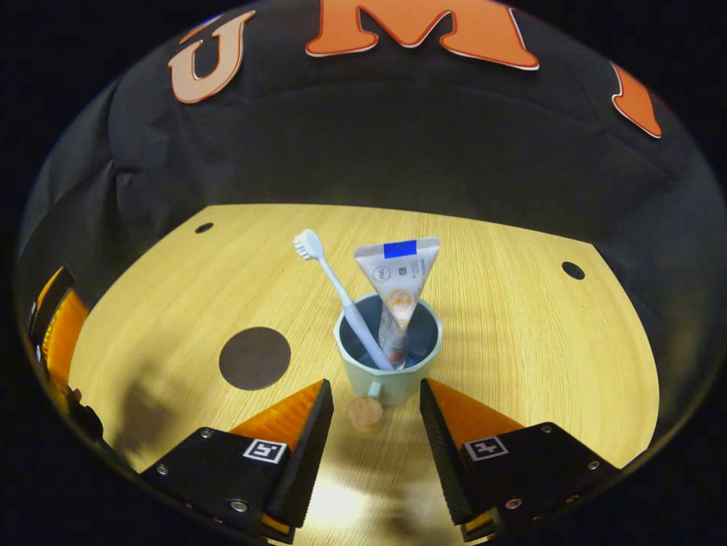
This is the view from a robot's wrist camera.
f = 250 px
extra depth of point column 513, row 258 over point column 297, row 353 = 12.0 cm
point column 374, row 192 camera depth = 48.6 cm
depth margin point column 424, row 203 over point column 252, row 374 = 25.5 cm
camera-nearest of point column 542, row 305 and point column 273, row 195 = point column 542, row 305
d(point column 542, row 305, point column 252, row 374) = 37.4 cm
